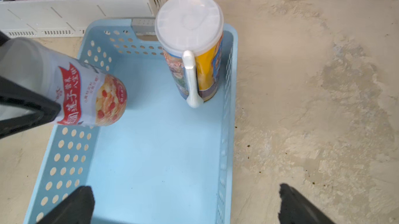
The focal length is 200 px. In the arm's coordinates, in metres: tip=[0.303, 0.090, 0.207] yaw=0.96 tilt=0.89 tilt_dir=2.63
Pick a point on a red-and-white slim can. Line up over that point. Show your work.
Red-and-white slim can: at (90, 96)
Going straight down, the gripper lands at: (202, 188)
Gap right in the image ≈ -0.106 m
Gap up in the image ≈ 0.080 m
Image right, in the arm's axes = (cos(yaw), sin(yaw)) = (cos(0.96), sin(0.96)) = (0.574, 0.819)
Image up, in the arm's axes = (-sin(yaw), cos(yaw)) = (-0.819, 0.574)
Move = gap right × image right + gap up × image up = -0.106 × (0.574, 0.819) + 0.080 × (-0.819, 0.574) = (-0.126, -0.041) m
Target = tip + move = (0.303, 0.090) + (-0.126, -0.041) = (0.177, 0.049) m
Distance to move = √((-0.126)² + (-0.041)²) = 0.133 m
Lined up before the move (within 0.02 m)? 0.133 ≥ 0.02, so no
